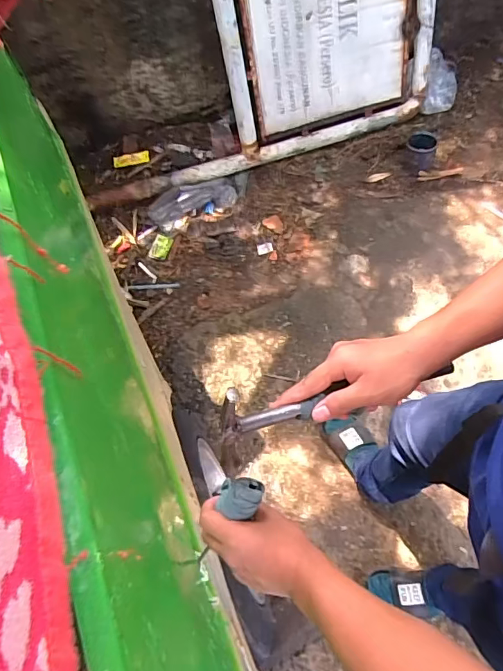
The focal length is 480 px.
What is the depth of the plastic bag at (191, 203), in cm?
164.9
